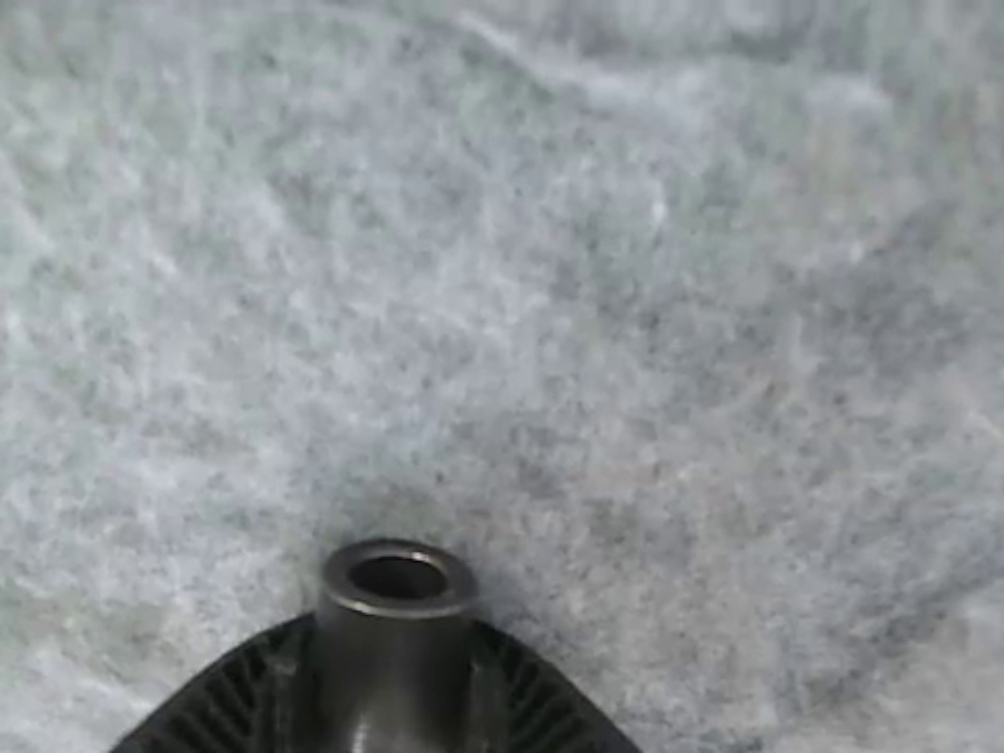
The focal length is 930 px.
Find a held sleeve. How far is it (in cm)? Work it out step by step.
Pixel: (386, 714)
Endpoints: (313, 696), (479, 696)
Apparent size = 479 - 313 = 166 px
True size: about 1.9 cm
Depth = focal length * true size / apparent size = 930 * 1.9 / 166 = 10.6 cm
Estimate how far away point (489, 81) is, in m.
0.094
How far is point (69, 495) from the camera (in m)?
0.110
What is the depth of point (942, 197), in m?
0.098
